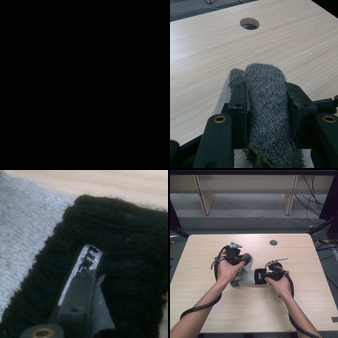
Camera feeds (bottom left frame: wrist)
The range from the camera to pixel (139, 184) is 158 millimeters.
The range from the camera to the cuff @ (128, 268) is 97 millimeters.
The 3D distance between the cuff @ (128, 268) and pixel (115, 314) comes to 18 millimeters.
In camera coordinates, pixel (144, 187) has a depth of 156 millimeters.
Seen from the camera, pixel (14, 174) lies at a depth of 198 millimeters.
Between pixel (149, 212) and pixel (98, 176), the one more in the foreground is pixel (149, 212).
